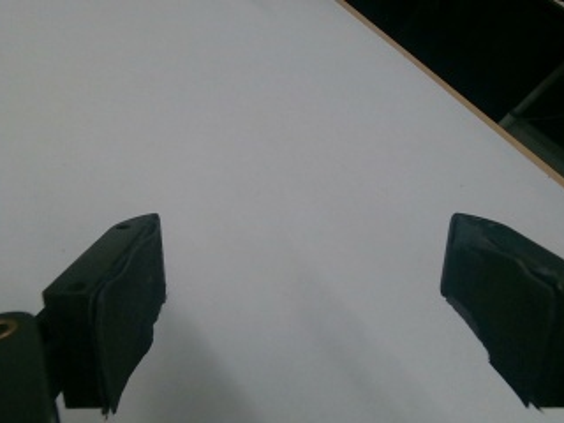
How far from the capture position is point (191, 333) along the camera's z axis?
13.4cm

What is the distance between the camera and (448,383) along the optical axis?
16.7cm

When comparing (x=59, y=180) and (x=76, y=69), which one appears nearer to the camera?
(x=59, y=180)

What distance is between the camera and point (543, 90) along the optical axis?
140.8cm

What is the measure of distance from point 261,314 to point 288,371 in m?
0.023

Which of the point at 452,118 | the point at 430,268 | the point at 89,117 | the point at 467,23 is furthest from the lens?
the point at 467,23

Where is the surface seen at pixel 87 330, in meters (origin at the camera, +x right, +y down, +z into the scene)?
(-0.031, 0.019, 0.059)

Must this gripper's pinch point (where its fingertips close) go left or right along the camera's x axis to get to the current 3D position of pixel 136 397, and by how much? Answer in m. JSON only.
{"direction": "left", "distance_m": 0.049}

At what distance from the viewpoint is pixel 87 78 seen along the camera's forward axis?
19.6 centimetres

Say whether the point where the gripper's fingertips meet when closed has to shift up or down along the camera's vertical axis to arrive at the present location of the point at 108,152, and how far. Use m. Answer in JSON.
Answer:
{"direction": "up", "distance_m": 0.033}

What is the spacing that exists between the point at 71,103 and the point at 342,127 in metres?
0.174

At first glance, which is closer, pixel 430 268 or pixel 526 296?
pixel 526 296

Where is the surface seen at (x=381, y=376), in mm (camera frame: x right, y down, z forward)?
(40, 66, 155)

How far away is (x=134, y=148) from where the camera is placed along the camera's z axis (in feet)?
0.586

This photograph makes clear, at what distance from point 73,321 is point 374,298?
0.479 feet

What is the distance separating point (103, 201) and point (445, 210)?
21.1 cm

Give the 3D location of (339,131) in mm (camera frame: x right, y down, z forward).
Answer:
(40, -56, 270)

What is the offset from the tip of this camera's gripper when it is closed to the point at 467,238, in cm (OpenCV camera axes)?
(3.7, 0.0, -2.4)

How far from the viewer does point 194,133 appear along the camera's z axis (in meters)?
0.204

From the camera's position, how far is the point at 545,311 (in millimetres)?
68

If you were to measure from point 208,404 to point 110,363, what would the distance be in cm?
6.8

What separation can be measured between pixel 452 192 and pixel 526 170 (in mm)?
143

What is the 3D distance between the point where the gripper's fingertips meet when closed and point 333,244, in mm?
84

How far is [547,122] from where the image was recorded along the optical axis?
5.017 ft

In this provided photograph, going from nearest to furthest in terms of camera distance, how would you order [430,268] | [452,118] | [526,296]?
[526,296]
[430,268]
[452,118]

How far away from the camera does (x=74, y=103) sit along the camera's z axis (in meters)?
0.181

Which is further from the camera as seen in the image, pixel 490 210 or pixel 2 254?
pixel 490 210
